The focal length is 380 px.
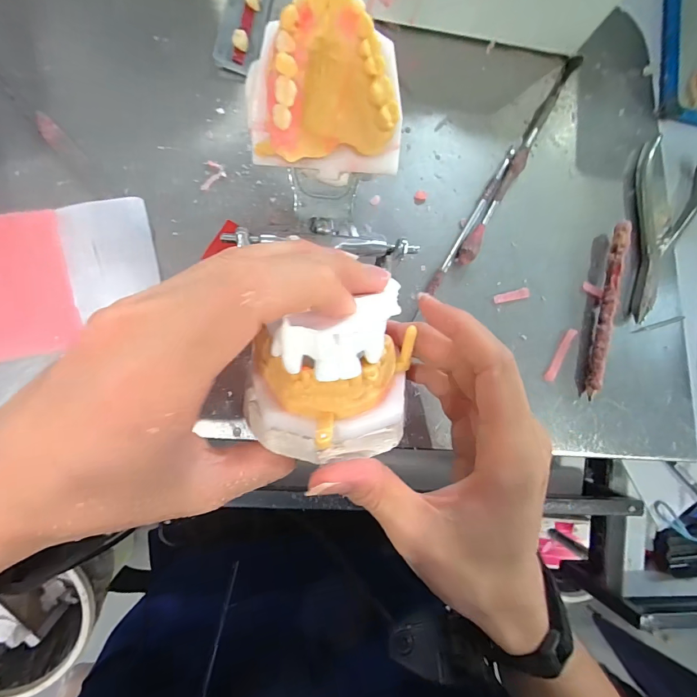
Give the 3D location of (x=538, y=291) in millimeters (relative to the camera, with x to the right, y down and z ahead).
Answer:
(128, -38, 254)

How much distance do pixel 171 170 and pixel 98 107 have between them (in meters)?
0.051

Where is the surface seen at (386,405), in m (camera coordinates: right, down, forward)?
(0.016, 0.024, 0.158)

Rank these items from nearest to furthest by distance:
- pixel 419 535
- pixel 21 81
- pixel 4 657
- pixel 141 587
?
1. pixel 419 535
2. pixel 21 81
3. pixel 141 587
4. pixel 4 657

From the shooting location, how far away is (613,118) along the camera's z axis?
10.78 inches

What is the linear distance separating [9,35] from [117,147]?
3.27 inches

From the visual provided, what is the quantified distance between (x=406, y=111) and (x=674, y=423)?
11.44 inches

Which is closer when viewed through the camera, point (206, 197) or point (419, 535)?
point (419, 535)

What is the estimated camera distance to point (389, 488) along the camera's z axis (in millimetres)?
150

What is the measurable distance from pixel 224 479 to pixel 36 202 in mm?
186

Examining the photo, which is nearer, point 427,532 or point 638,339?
point 427,532

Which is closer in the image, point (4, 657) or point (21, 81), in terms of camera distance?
point (21, 81)

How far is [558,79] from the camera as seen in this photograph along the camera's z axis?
10.41 inches

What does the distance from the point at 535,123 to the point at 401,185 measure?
0.106m

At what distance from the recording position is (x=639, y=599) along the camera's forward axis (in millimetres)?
406

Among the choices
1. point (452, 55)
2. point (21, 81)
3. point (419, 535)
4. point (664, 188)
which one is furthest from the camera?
point (664, 188)

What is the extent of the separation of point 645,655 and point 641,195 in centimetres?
109.0

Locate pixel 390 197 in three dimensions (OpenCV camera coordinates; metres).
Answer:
(0.027, -0.094, 0.241)

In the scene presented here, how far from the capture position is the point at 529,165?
0.851ft

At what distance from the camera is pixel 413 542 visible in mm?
155

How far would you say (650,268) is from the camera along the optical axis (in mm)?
263

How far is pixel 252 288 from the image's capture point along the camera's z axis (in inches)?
3.64

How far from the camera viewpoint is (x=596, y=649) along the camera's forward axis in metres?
0.951
